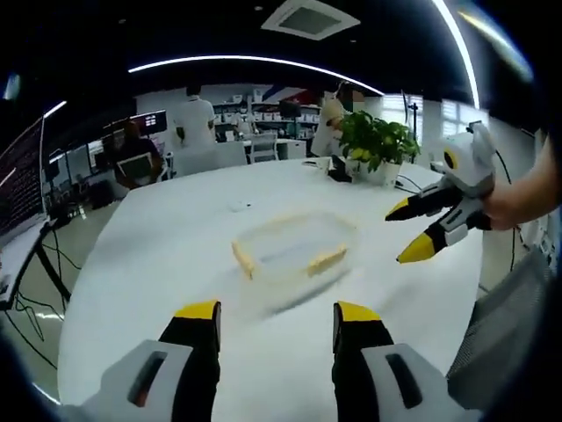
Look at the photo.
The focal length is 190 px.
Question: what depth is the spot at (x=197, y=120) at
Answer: 204.2 centimetres

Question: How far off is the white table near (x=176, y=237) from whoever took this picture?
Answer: 38.3 centimetres

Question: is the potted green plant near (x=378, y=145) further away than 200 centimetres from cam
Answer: no

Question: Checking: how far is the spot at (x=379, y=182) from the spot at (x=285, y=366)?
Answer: 76.4 centimetres

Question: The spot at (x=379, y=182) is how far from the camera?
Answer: 70.3 centimetres

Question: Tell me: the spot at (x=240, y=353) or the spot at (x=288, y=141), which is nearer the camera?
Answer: the spot at (x=240, y=353)

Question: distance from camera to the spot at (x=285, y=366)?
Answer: 15.4 centimetres

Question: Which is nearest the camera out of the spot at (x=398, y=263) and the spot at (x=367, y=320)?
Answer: the spot at (x=367, y=320)

